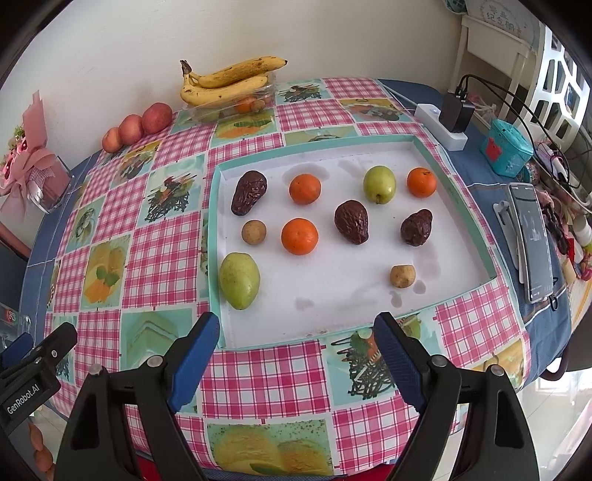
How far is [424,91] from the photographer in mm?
406

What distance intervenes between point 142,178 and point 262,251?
0.296 metres

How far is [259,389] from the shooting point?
0.595 ft

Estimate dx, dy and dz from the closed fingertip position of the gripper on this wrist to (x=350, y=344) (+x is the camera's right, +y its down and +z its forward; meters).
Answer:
(0.050, 0.047, 0.065)

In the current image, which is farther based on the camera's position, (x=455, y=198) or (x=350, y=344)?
(x=455, y=198)

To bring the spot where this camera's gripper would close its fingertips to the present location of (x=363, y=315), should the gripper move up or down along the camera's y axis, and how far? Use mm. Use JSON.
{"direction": "down", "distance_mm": 22}

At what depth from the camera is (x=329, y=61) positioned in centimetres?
39.6

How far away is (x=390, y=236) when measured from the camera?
23.5 cm

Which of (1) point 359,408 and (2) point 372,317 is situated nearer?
(1) point 359,408

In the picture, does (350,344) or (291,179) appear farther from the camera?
(291,179)

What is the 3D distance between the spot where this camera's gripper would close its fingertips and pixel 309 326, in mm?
83

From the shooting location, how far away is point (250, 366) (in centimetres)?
19.3

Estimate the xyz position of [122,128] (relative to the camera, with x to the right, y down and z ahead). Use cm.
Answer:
(-42.1, -30.6, 36.9)

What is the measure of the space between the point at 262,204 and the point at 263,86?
0.893 feet

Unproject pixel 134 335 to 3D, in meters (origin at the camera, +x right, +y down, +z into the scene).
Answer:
(-0.195, 0.099, 0.213)

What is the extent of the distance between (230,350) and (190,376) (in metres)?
0.116

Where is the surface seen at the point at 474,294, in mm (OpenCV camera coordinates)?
(202, 46, 195)

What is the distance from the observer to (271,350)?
199mm

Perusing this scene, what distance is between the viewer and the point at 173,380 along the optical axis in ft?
0.199

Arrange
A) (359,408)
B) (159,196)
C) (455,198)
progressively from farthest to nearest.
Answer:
(159,196), (455,198), (359,408)

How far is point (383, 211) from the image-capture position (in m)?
0.249

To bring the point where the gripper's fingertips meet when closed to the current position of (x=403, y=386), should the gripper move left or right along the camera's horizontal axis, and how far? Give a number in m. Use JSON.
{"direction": "right", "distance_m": 0.041}

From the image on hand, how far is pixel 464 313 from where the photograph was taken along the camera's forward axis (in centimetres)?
18.9

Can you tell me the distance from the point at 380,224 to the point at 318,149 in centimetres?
13.2

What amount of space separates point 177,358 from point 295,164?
28.1cm

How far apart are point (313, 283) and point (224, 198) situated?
163 mm

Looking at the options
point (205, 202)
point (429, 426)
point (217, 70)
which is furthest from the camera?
point (217, 70)
